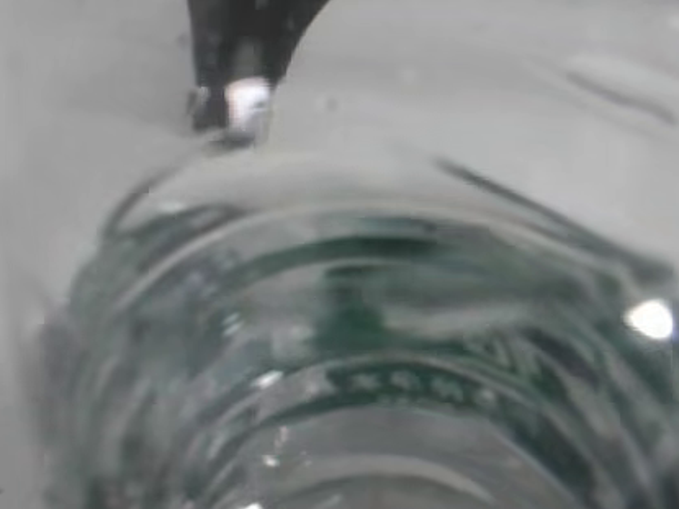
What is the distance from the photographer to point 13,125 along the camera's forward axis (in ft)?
1.008

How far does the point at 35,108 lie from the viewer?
321 millimetres

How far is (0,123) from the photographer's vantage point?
0.307 metres

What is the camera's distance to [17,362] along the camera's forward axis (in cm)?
20.4

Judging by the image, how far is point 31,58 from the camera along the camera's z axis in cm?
36.1

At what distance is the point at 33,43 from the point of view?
1.231 ft
